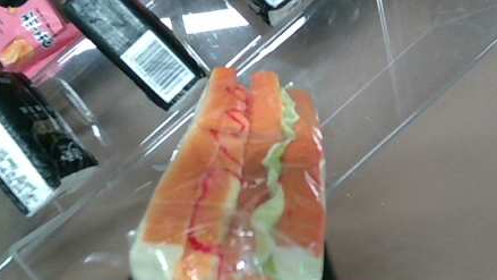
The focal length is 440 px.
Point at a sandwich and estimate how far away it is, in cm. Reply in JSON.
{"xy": [241, 210], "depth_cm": 11.5}
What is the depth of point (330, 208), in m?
0.359
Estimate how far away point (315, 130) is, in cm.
16.1
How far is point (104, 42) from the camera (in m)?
0.211
